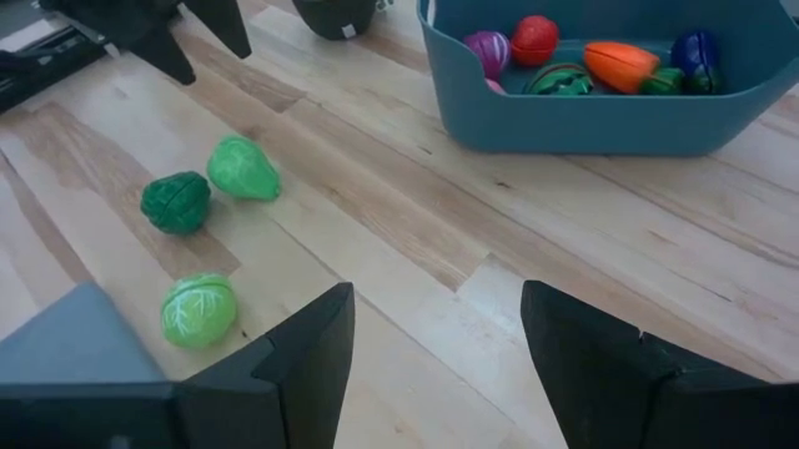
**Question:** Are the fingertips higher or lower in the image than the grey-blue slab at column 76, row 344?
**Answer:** higher

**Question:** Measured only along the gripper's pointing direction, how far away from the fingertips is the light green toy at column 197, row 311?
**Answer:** ~13.1 centimetres

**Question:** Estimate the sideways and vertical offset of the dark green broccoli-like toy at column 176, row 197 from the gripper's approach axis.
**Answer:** 19.0 centimetres to the left, 3.5 centimetres down

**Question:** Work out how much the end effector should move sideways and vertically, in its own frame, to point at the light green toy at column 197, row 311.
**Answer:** 14.3 centimetres to the left, 8.8 centimetres down

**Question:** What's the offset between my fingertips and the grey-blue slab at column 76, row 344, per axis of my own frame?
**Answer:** 24.2 centimetres to the left, 12.4 centimetres down, 14.2 centimetres forward

